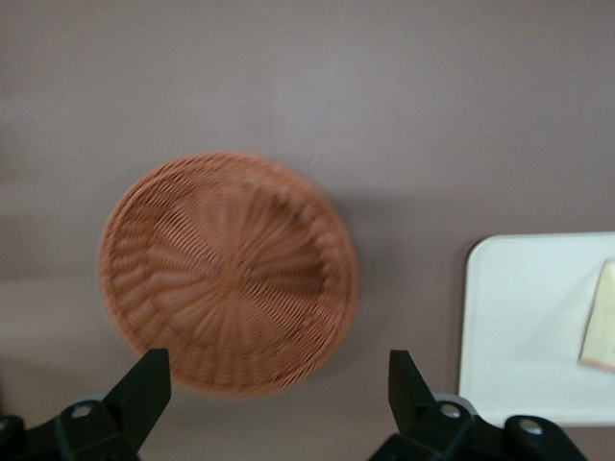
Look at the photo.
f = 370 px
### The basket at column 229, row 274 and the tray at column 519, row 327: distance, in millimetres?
379

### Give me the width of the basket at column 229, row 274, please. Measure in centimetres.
29.1

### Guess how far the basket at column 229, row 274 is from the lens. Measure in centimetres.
46.8

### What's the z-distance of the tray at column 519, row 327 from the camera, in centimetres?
47.9

